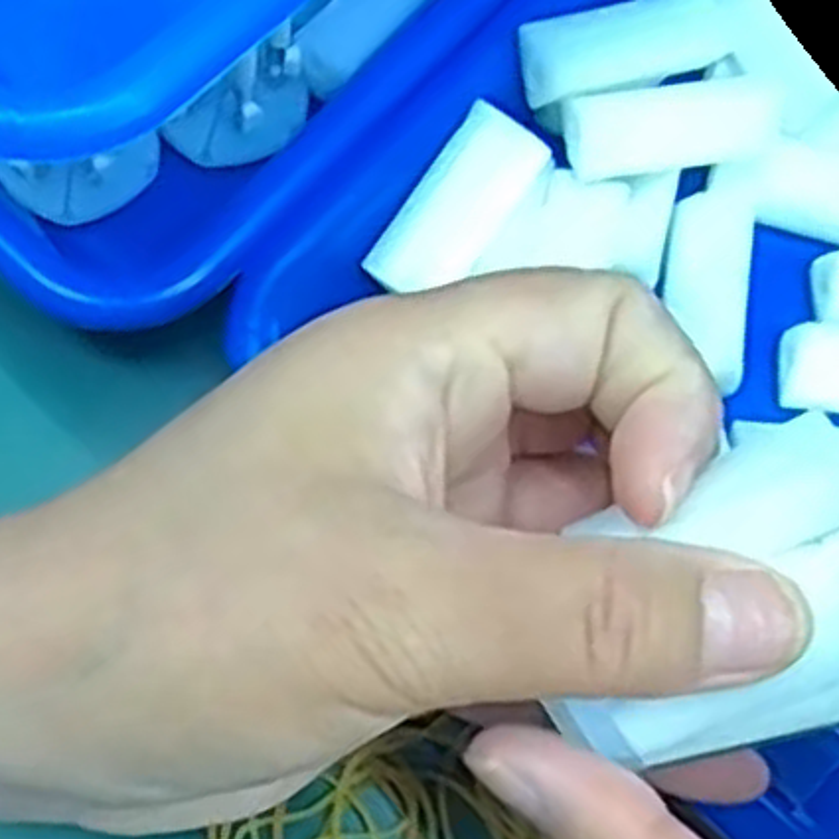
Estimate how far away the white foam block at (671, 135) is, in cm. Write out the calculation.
Opposite edges: (564, 142), (780, 111)
True size ≈ 4.9 cm
Size in pixels = √((780 − 564)² + (142 − 111)²) = 218 px
Focal length ≈ 1240 px
Depth = focal length × true size ÷ size in pixels = 1240 × 4.9 ÷ 218 = 27.9 cm
